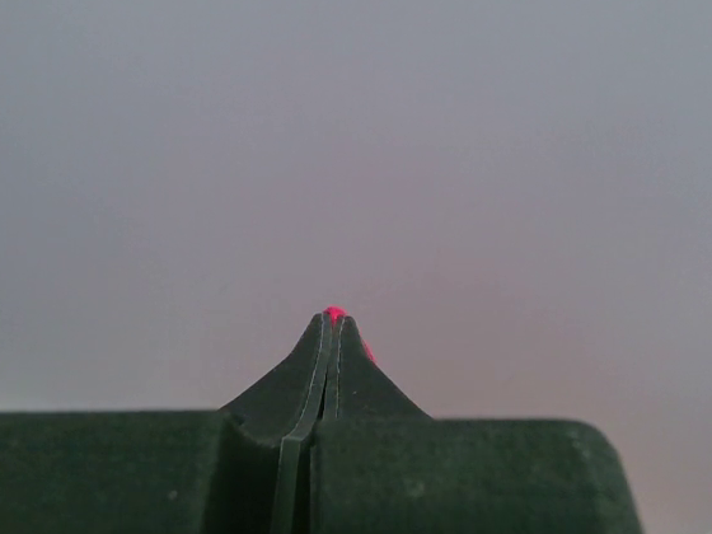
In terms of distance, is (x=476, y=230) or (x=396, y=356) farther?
(x=396, y=356)

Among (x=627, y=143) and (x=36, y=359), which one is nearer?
(x=627, y=143)

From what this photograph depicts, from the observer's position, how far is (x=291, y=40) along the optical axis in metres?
0.308

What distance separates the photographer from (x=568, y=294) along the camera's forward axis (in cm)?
46.3

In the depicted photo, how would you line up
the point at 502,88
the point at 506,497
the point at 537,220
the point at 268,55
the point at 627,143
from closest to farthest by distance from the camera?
the point at 506,497 → the point at 268,55 → the point at 502,88 → the point at 627,143 → the point at 537,220

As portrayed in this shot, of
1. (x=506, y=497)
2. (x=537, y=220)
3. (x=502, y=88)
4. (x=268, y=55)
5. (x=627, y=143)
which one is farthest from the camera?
(x=537, y=220)

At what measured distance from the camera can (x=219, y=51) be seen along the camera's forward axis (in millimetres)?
307

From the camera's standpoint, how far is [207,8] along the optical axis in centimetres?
29.2

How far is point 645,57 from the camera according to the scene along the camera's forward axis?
1.100 ft

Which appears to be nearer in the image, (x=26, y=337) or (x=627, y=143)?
(x=627, y=143)

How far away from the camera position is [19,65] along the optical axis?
0.985 ft

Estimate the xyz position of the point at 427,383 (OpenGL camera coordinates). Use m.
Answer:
(0.074, -0.120, -0.515)

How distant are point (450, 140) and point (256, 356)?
262 mm

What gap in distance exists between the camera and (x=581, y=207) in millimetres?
405

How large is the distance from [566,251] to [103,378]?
1.432ft

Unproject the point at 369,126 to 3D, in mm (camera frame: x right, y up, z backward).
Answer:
(9, 98, -347)

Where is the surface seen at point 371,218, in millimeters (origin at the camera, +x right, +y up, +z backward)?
(12, 38, -391)

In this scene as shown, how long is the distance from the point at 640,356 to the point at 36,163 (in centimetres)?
58.0

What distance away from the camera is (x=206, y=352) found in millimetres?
456

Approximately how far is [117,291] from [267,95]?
0.207m

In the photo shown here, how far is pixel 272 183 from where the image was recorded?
14.37 inches

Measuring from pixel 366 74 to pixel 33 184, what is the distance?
244 mm

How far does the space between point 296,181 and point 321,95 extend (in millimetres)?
65
